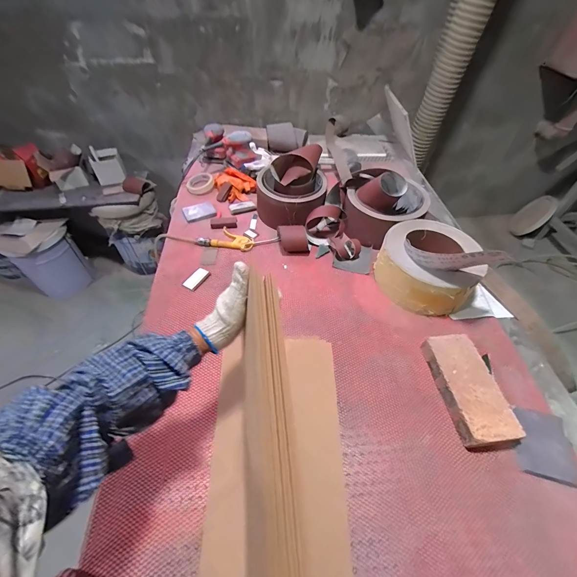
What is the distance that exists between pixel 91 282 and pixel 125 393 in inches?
67.16

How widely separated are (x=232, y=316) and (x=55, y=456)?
0.232 metres

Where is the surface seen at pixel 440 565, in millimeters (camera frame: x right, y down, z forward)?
(239, 435, 475)

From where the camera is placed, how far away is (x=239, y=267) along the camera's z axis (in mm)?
404

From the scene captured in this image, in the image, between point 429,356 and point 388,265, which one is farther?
point 388,265

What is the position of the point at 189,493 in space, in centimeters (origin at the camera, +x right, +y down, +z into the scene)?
(-17.2, 35.6, 52.5)

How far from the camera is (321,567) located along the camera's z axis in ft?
1.537

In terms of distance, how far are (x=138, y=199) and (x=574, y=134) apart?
8.274 feet

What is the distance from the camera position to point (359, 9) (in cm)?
125.4

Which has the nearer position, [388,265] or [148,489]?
[148,489]

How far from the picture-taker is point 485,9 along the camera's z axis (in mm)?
1093

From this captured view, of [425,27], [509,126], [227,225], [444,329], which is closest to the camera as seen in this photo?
[444,329]

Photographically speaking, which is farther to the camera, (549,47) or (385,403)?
(549,47)

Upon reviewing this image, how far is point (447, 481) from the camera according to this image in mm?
546

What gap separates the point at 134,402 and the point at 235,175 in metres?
0.920

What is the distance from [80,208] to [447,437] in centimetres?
161.5

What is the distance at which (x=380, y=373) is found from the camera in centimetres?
67.5

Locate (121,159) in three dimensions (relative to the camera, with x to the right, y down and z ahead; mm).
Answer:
(-854, -660, 1540)

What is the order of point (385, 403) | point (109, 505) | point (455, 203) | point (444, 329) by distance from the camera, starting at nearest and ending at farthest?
1. point (109, 505)
2. point (385, 403)
3. point (444, 329)
4. point (455, 203)

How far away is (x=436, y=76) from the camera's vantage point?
1310 millimetres

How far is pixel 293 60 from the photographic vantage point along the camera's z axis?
1.372 metres

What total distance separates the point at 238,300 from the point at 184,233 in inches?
24.87

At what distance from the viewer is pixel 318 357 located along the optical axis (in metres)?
0.659
